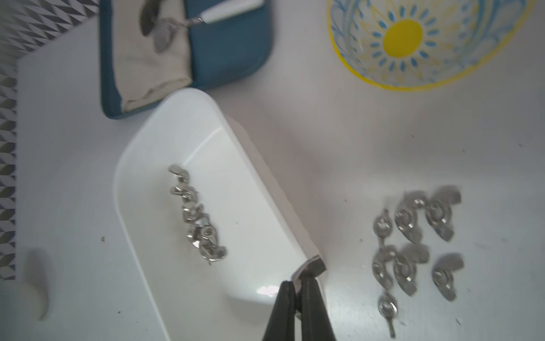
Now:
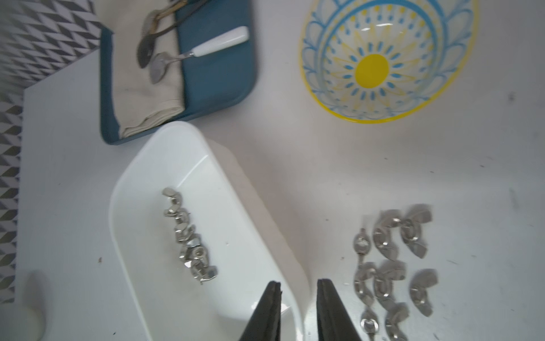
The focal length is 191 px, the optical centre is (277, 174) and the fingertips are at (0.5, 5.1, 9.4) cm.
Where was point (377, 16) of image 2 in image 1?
out of view
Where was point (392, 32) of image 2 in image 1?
out of view
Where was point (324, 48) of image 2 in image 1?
[353, 10]
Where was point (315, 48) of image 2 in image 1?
[344, 9]
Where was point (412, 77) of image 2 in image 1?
[449, 44]
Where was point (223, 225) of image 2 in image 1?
[234, 205]
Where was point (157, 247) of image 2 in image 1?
[165, 226]
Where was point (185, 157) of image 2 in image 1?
[194, 130]
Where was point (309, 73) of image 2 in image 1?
[337, 35]
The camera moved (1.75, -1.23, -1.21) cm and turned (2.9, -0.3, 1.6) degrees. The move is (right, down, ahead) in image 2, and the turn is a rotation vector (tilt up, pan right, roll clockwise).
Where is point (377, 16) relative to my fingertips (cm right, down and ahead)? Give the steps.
Match in image 1: out of view, so can't triangulate
Depth by eye ~ 17.3 cm
Right of the camera ~ 9.0 cm
Down from the camera ~ -13.4 cm
From the fingertips = (right, down, depth) - fingertips = (9.0, -13.4, 17.3) - (0.5, 5.1, 9.4) = (8.5, -18.5, 7.9) cm
Between the fingers? no
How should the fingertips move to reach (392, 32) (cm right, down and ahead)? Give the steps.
Match in image 1: out of view, so can't triangulate
Depth by eye ~ 17.2 cm
Right of the camera ~ 10.3 cm
Down from the camera ~ -12.0 cm
From the fingertips = (right, down, depth) - fingertips = (10.3, -12.0, 17.2) - (0.5, 5.1, 9.4) = (9.8, -17.1, 7.8) cm
Between the fingers? no
